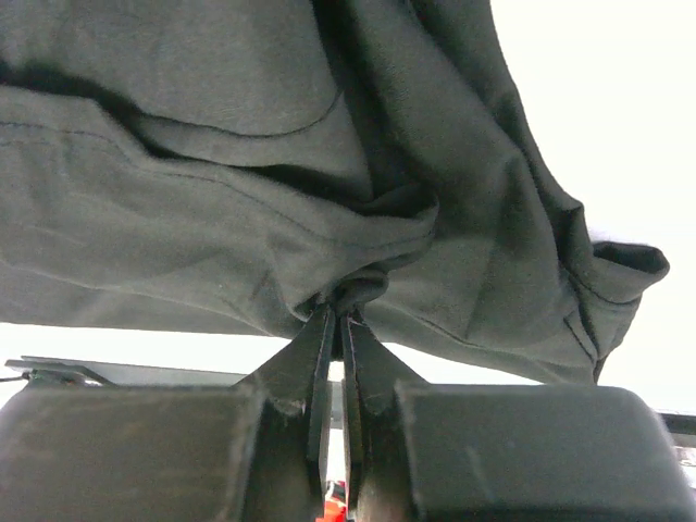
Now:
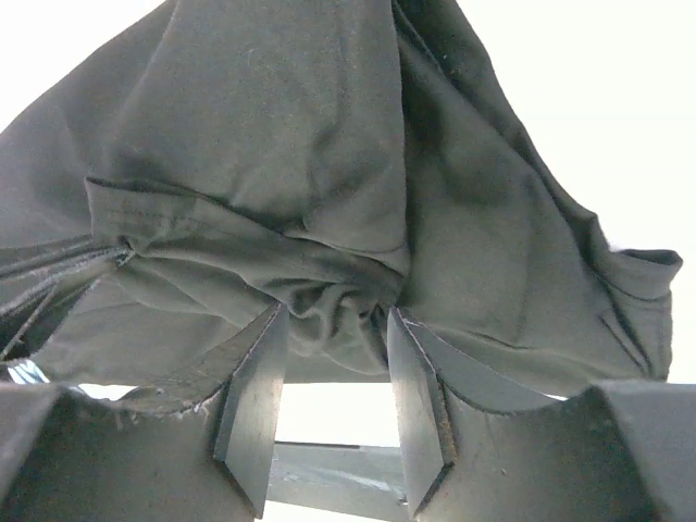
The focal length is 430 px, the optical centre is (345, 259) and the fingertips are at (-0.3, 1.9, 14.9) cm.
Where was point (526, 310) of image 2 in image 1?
[482, 308]
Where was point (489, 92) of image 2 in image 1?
[479, 39]
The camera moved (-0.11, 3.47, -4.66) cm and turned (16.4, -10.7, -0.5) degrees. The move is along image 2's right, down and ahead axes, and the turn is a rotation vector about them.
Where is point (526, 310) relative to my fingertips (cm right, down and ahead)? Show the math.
Same point in image 1: (482, 308)
Lens distortion: small
Without the rotation = (482, 308) rotated by (-16.4, 10.7, 0.5) degrees = (593, 453)
Shift in y = 453 - 310 = 143 px
Pixels from centre = 453 - 259 = 194 px
Depth = (focal length × move down - pixels from centre × move ahead) / shift = (430 × 3.47 - 194 × (-4.66)) / 143 = (1492.1 - (-904.04)) / 143 = 2396.14 / 143 = 16.8 cm
Right of the camera = (x - centre x) × depth / focal length = (526 - 345) × 16.8 / 430 = 7.1 cm
Down from the camera = (y - centre y) × depth / focal length = (310 - 259) × 16.8 / 430 = 2.0 cm
From the fingertips = (right, down, depth) - fingertips = (7.1, 2.0, 16.8) - (-0.3, 1.9, 14.9) = (7.4, 0.1, 1.9) cm
Between the fingers? no
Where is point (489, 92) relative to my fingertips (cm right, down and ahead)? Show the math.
Same point in image 1: (479, 39)
Lens distortion: small
Without the rotation = (479, 39) rotated by (-16.4, 10.7, 0.5) degrees = (557, 169)
Shift in y = 169 - 92 = 77 px
Pixels from centre = 169 - 259 = -90 px
Depth = (focal length × move down - pixels from centre × move ahead) / shift = (430 × 3.47 - (-90) × (-4.66)) / 77 = (1492.1 - 419.4) / 77 = 1072.7 / 77 = 13.9 cm
Right of the camera = (x - centre x) × depth / focal length = (489 - 345) × 13.9 / 430 = 4.7 cm
Down from the camera = (y - centre y) × depth / focal length = (92 - 259) × 13.9 / 430 = -5.4 cm
From the fingertips = (right, down, depth) - fingertips = (4.7, -5.4, 13.9) - (-0.3, 1.9, 14.9) = (5.0, -7.3, -1.0) cm
Between the fingers? no
